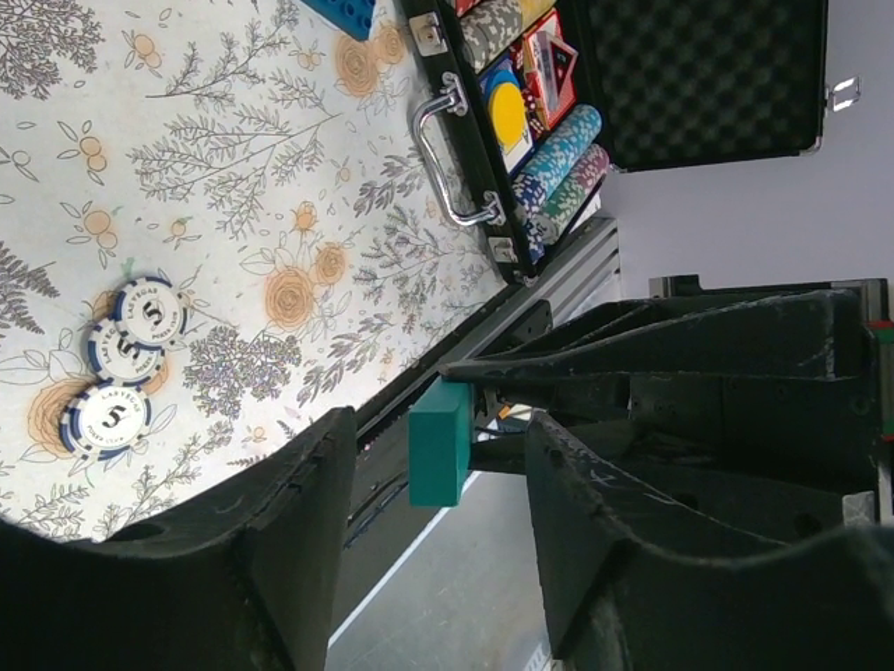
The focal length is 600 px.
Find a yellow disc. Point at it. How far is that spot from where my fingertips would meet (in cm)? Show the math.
Where the fingertips would meet: at (436, 418), depth ≈ 14.9 cm
Yellow disc: at (506, 104), depth ≈ 50.4 cm
Ahead = object depth − fingertip depth = 50.4 − 14.9 = 35.5 cm
Right of the fingertips ≈ 5.3 cm
Down from the fingertips ≈ -21.9 cm
Distance = √(ahead² + right² + down²) = √(35.5² + 5.3² + (-21.9)²) = 42.0 cm
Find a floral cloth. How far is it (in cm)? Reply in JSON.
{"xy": [104, 143], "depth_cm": 29.8}
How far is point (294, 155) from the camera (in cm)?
39.0
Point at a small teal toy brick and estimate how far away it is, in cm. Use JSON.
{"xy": [440, 413], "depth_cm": 15.6}
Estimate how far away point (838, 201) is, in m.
0.653
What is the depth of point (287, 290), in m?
0.400
